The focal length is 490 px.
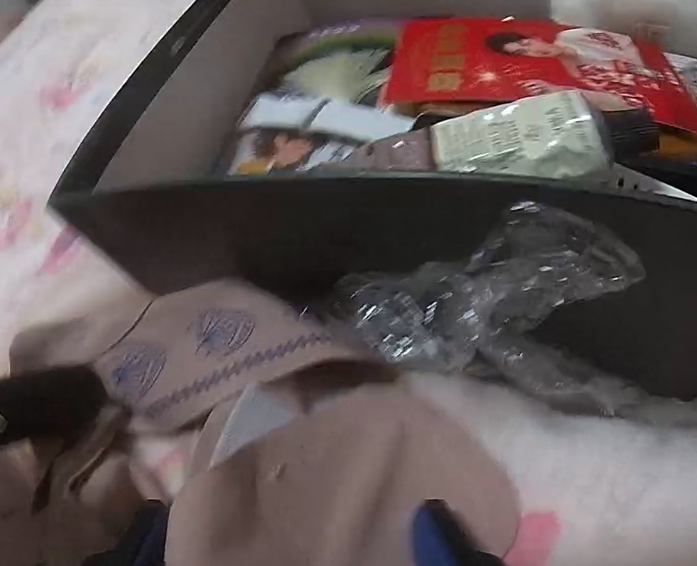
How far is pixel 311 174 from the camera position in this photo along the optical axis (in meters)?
0.101

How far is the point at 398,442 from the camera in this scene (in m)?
0.117

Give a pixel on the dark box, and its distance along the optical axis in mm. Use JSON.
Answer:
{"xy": [417, 226], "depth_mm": 103}

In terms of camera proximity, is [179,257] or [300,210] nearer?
[300,210]

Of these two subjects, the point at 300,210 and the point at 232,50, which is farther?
the point at 232,50

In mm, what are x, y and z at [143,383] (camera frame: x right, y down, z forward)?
(-57, 27, 126)

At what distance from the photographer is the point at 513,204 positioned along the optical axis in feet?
0.289

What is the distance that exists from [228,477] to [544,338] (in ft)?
0.291

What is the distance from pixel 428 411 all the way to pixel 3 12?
268.9 cm

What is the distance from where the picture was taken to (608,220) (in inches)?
3.25

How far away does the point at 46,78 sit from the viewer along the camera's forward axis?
1.546 ft

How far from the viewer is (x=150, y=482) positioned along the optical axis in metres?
0.128

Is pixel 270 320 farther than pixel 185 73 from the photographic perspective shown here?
No

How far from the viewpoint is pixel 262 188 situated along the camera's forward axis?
0.354 feet

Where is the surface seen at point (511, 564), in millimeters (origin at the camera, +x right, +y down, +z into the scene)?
(38, 60, 91)

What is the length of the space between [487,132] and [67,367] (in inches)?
5.50

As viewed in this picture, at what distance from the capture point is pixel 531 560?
0.089 m

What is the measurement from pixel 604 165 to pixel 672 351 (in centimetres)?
5.2

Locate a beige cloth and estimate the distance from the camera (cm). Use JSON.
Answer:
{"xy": [339, 552], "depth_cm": 9.6}
